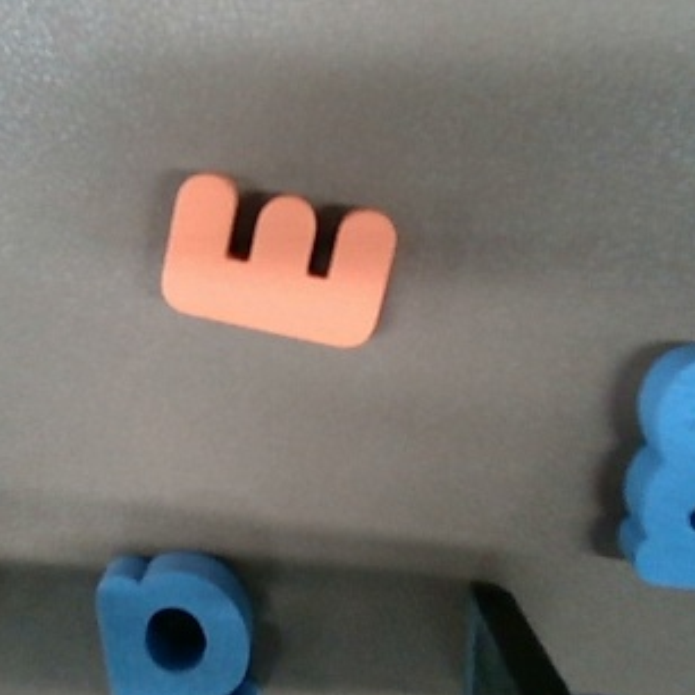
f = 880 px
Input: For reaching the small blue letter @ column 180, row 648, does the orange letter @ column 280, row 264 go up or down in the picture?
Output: Down
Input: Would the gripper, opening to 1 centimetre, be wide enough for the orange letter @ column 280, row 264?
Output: No
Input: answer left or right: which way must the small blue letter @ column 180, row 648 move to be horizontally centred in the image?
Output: Right
